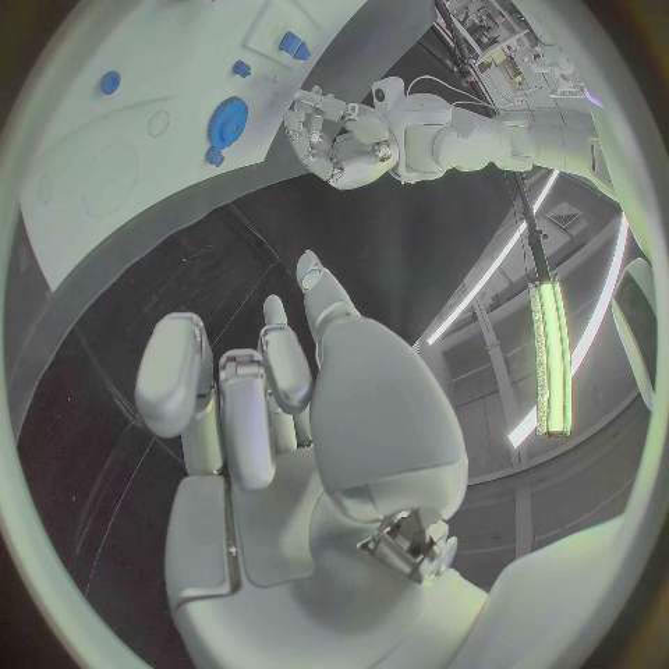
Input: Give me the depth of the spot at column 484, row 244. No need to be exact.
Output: 104 centimeters
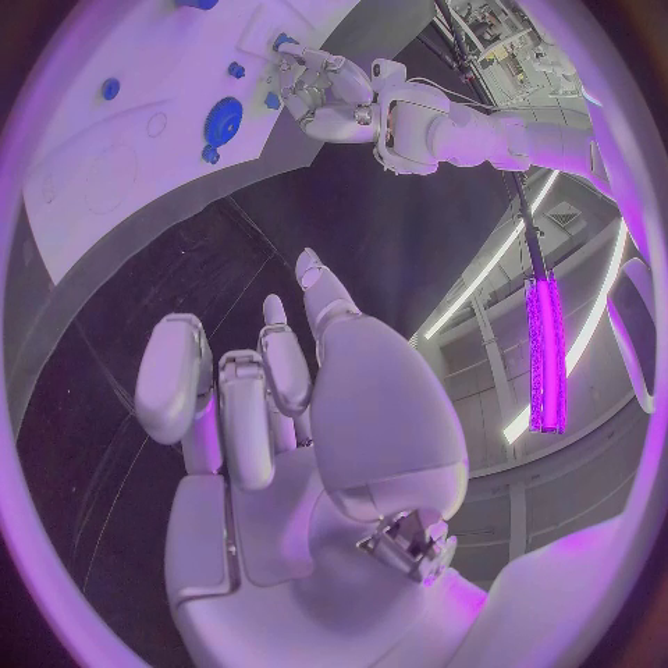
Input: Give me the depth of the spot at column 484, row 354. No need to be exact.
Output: 216 centimeters
